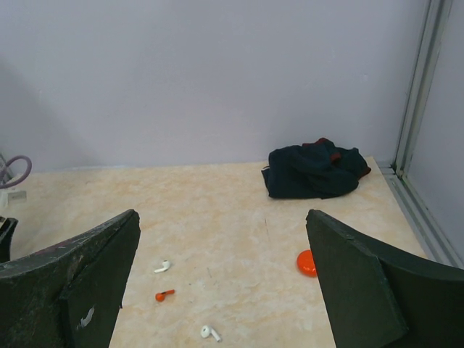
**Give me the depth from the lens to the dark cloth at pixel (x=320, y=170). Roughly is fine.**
60 centimeters

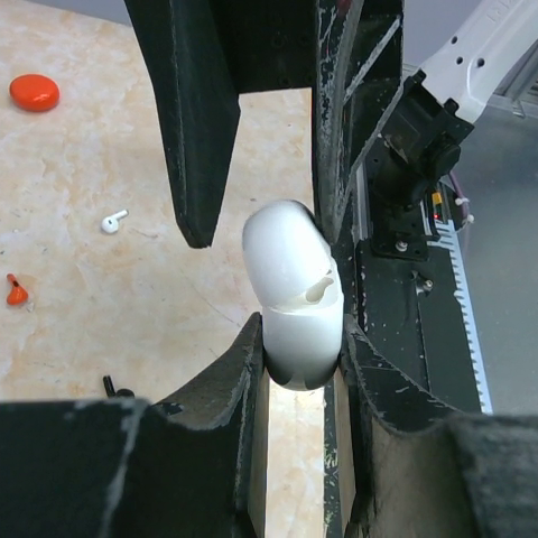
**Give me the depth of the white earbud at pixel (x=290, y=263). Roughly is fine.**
11 centimeters

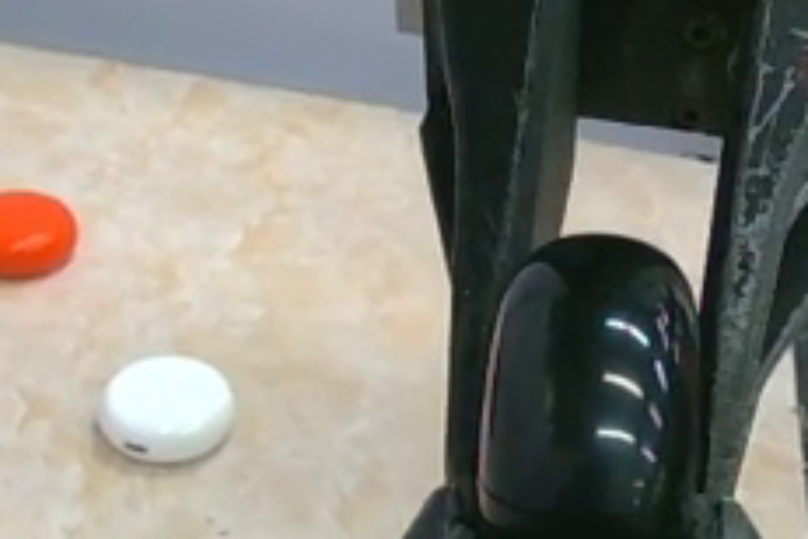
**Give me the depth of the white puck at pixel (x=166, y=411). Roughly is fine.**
50 centimeters

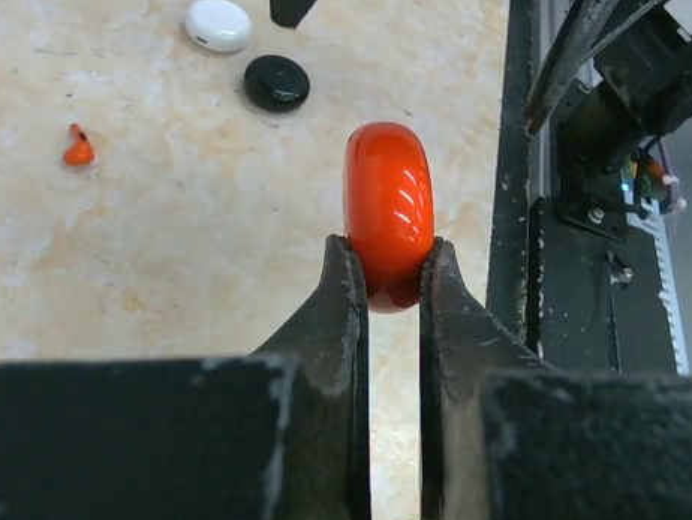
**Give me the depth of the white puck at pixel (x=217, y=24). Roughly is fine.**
44 centimeters

